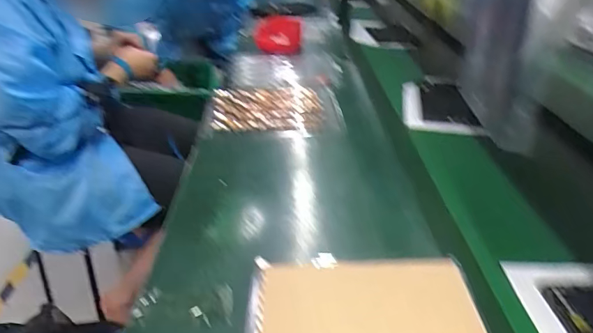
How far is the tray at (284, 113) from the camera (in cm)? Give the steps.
Edge pixels: (210, 107), (341, 111)
Physical size ~ 29.2 cm
Apparent size = sqrt((341 - 210)**2 + (111 - 107)**2) = 131 px
Focal length ~ 420 px
Distance = focal length * physical size / apparent size = 420 * 29.2 / 131 = 93.6 cm
